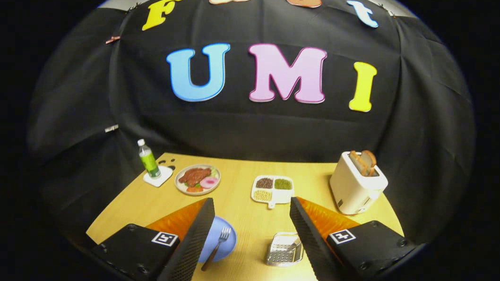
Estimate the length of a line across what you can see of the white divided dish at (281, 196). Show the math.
True size ≈ 16.3 cm
Edge pixels: (251, 192), (294, 192)
Apparent size = 294 − 251 = 43 px
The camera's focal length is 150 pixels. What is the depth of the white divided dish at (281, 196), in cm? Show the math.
Depth = focal length × true size ÷ apparent size = 150 × 16.3 ÷ 43 = 56.9 cm
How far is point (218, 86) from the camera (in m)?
0.682
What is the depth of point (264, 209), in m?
0.487
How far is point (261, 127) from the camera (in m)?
0.758
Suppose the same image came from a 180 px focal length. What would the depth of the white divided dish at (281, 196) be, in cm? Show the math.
Depth = focal length × true size ÷ apparent size = 180 × 16.3 ÷ 43 = 68.2 cm
